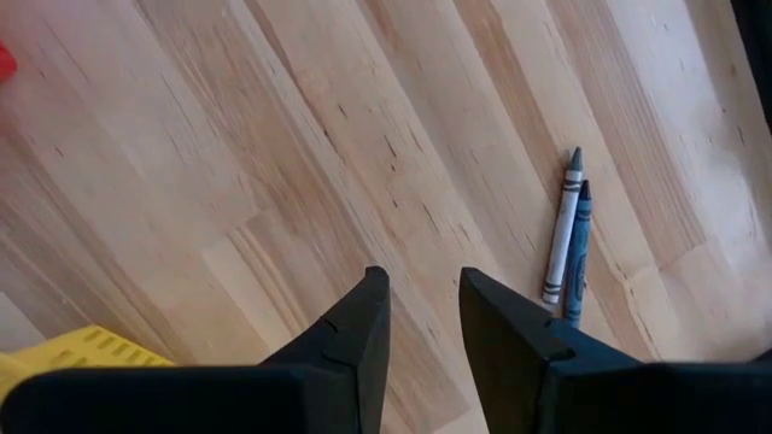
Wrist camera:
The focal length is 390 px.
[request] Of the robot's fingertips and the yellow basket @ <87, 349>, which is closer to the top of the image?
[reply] The robot's fingertips are nearer the top of the image than the yellow basket @ <87, 349>.
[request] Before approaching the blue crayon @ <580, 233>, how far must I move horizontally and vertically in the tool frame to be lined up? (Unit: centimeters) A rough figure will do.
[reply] Aligning the claw with the blue crayon @ <580, 233> in the end effector's frame takes 10 cm right and 3 cm down.
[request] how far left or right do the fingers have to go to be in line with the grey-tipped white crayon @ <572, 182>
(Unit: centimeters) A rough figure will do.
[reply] My estimate is 9 cm right.
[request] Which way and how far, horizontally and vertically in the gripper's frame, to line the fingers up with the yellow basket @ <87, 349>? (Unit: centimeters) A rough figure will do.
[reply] The gripper should go 15 cm left and 6 cm down.
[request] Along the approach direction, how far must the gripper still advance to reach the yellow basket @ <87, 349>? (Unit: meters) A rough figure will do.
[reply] About 0.05 m.
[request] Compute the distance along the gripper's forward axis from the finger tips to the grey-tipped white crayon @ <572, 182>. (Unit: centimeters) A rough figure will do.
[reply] About 11 cm along the axis.
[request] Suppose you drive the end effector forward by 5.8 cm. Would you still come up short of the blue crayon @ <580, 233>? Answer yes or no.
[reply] Yes
